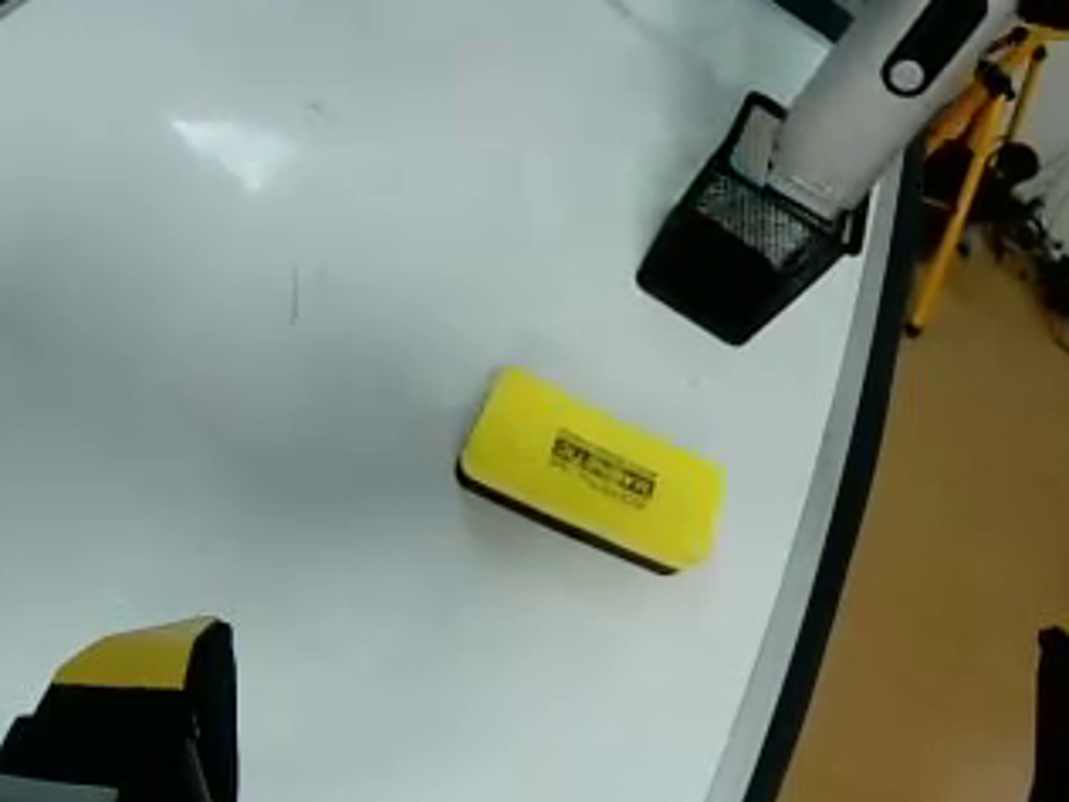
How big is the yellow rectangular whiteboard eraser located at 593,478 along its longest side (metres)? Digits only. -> 0.106
